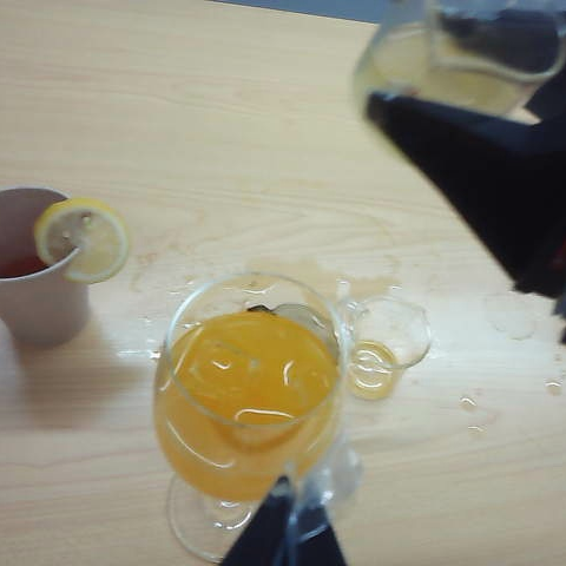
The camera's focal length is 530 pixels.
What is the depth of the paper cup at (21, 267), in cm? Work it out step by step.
Physical span ≈ 10.5 cm
Opposite edges: (4, 190), (38, 344)
Span in pixels = sqrt((38 - 4)^2 + (344 - 190)^2) = 158 px
Depth = focal length * physical span / span in pixels = 530 * 10.5 / 158 = 35.2 cm
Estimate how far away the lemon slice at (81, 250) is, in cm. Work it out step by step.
Physical span ≈ 5.1 cm
Opposite edges: (81, 198), (81, 282)
Span in pixels = 282 - 198 = 84 px
Depth = focal length * physical span / span in pixels = 530 * 5.1 / 84 = 32.2 cm
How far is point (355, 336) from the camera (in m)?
0.44
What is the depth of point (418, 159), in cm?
18.4
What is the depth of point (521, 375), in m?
0.46
